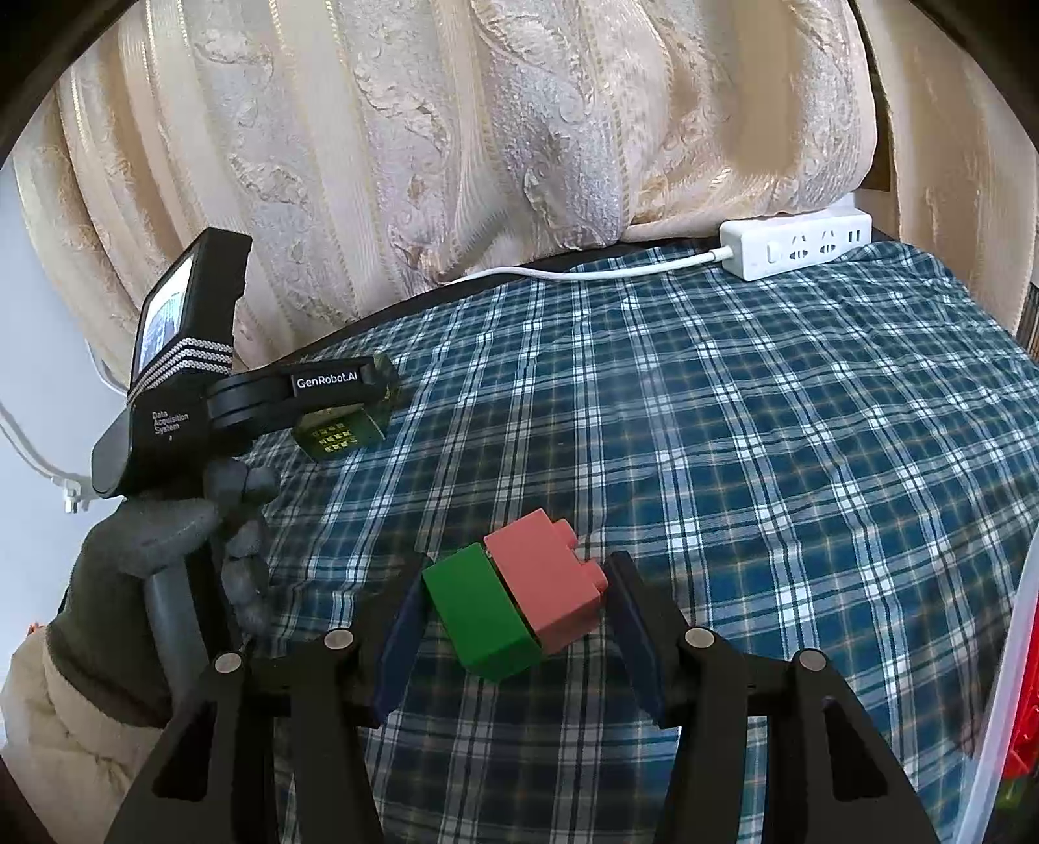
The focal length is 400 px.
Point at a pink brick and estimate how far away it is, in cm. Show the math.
Position in the image: (552, 582)
Edges: (514, 599), (580, 560)
Size in the image = √((580 − 514)² + (599 − 560)²) = 77 px
True size ≈ 2.0 cm
Depth = focal length × true size ÷ size in the image = 400 × 2.0 ÷ 77 = 10.4 cm
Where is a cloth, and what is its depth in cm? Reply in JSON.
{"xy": [747, 455], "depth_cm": 16.0}
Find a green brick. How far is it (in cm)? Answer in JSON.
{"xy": [484, 608], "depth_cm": 9.7}
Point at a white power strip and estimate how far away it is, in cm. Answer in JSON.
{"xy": [796, 250], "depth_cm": 24.2}
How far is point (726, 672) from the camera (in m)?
0.062
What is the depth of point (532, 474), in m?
0.195
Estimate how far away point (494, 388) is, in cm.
25.5
